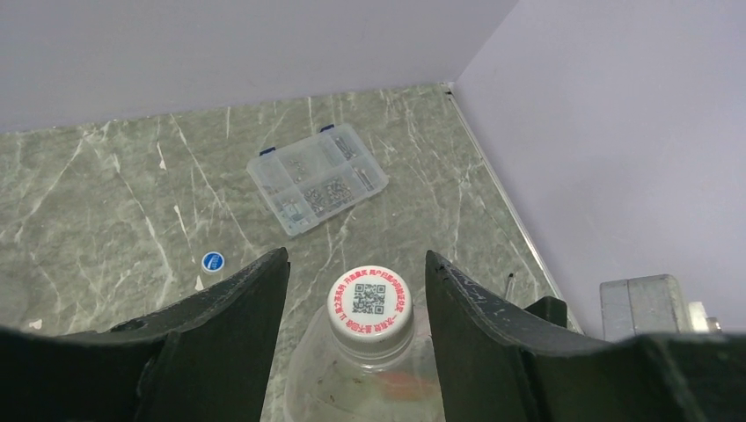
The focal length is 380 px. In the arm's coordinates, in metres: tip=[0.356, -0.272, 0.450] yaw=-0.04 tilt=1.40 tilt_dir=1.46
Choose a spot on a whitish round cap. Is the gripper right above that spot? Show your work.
Whitish round cap: at (369, 301)
Going straight down, the gripper lands at: (243, 369)
Gap right in the image ≈ 0.000 m
Gap up in the image ≈ -0.021 m (measured parallel to the ground, though from here the point appears above the landing spot)
Image right, in the arm's axes = (cos(yaw), sin(yaw)) = (cos(-0.04), sin(-0.04)) = (0.999, -0.040)
Image up, in the arm's axes = (-sin(yaw), cos(yaw)) = (0.040, 0.999)
Move = gap right × image right + gap up × image up = 0.000 × (0.999, -0.040) + (-0.021) × (0.040, 0.999) = (-0.001, -0.021) m
Goal = tip + move = (0.356, -0.272) + (-0.001, -0.021) = (0.355, -0.293) m
Distance to move = √((-0.001)² + (-0.021)²) = 0.021 m
Lined up (within 0.02 m)? 0.021 ≥ 0.02, so no
